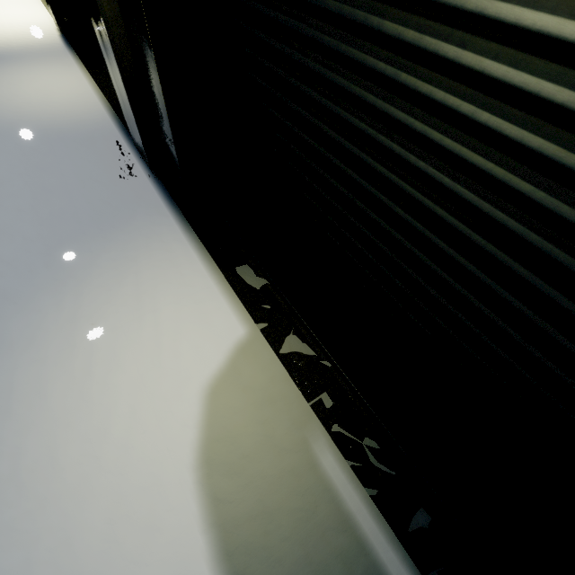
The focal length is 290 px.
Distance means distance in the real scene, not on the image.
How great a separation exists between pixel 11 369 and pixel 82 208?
238 centimetres

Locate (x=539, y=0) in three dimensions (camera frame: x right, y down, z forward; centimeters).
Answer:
(75, -86, 86)

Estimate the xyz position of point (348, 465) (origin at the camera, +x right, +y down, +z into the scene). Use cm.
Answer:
(53, 155, 250)

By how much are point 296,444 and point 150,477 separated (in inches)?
48.3

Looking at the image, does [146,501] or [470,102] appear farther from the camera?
[146,501]

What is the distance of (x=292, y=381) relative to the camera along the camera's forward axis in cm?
290

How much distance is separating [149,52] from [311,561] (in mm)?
4875

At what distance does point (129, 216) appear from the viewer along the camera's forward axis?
4.11 meters

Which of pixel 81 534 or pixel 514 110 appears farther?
pixel 81 534

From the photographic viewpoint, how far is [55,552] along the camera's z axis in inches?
79.8

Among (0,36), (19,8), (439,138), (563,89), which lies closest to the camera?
(563,89)

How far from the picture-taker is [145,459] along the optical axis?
240 centimetres

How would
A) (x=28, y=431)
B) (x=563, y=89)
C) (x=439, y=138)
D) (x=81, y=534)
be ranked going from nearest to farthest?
(x=563, y=89), (x=439, y=138), (x=81, y=534), (x=28, y=431)

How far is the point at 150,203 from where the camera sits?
14.2 feet

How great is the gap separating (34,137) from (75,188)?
1.88 metres

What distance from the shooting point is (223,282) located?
355 cm

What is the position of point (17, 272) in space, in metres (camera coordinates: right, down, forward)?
(-3.18, -0.17, 3.38)

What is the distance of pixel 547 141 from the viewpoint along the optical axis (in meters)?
0.97

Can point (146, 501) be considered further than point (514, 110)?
Yes

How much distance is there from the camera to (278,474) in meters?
2.41

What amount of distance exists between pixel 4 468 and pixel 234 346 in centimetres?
202

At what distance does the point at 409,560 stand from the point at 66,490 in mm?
2680

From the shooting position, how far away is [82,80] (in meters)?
6.71
